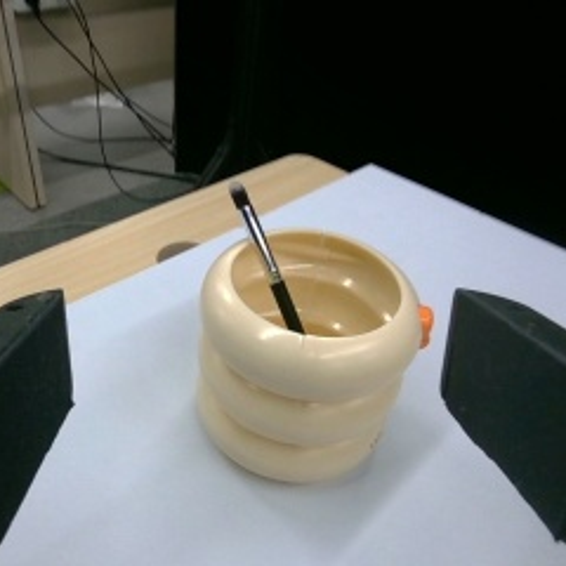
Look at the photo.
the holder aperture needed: 9.5 cm
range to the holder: 20.0 cm
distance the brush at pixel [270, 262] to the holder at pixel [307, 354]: 6.4 cm
